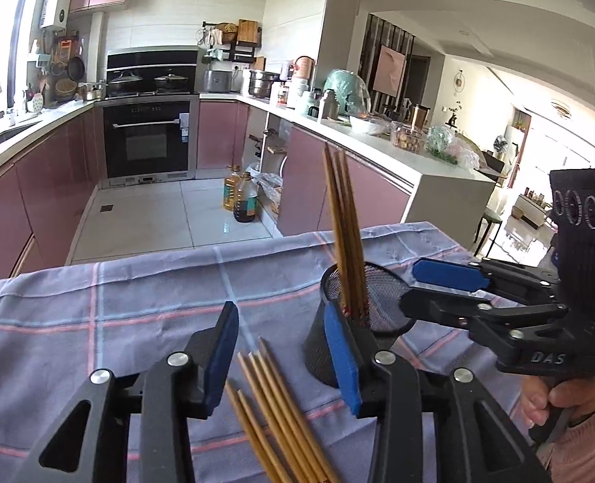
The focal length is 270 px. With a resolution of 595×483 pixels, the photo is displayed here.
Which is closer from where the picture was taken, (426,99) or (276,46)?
(276,46)

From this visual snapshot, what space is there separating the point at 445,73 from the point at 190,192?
14.549 feet

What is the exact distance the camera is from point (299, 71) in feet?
5.07

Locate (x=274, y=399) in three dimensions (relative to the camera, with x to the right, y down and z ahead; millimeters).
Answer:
(-19, 142, 213)

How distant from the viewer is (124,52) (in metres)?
1.64

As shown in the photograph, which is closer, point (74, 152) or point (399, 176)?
point (399, 176)

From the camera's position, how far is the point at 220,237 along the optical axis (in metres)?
1.67

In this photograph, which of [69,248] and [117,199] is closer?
[69,248]

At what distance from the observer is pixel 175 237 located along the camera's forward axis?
1578 mm

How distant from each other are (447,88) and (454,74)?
0.34m

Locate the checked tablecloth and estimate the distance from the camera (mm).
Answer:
(103, 306), 246 mm

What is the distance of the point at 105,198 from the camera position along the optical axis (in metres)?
1.79

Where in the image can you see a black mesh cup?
[316, 350]

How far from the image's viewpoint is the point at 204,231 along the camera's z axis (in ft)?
5.55

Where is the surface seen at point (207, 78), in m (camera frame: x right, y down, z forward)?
(-0.777, -1.445, 1.975)

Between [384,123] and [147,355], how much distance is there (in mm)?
1129

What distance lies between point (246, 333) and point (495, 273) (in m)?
0.24

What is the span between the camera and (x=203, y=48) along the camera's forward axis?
203.8cm

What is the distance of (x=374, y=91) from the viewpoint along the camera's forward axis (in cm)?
322.2
